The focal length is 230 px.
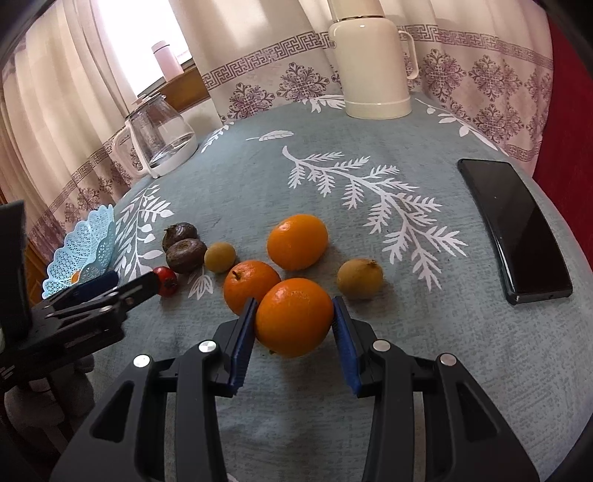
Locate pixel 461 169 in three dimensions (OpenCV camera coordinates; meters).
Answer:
(0.173, -0.078, 0.180)

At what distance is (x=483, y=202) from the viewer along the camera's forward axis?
14.3 centimetres

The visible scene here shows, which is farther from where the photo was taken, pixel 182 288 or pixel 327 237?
pixel 182 288

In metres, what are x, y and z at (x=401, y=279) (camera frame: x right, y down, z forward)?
(0.070, 0.023, 0.137)

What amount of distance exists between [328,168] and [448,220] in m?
0.143

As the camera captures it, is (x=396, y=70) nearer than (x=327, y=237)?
No

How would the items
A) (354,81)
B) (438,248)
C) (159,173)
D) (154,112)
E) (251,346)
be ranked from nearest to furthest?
(251,346)
(438,248)
(354,81)
(154,112)
(159,173)

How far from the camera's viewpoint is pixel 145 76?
58.4 centimetres

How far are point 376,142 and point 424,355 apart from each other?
9.94 inches

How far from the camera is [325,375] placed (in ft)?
0.368

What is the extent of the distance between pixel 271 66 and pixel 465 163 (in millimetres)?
541

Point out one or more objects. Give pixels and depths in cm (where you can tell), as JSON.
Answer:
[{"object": "table", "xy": [457, 327], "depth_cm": 10.3}, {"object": "small yellow-brown fruit", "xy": [360, 277], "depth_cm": 12.7}, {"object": "black phone", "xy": [516, 230]}]

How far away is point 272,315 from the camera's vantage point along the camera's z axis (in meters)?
0.098

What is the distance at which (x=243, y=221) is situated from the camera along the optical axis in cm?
23.2

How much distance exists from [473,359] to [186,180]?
0.440m

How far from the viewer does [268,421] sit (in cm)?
9.9

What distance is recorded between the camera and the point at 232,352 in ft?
0.248

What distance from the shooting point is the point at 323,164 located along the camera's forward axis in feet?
0.835
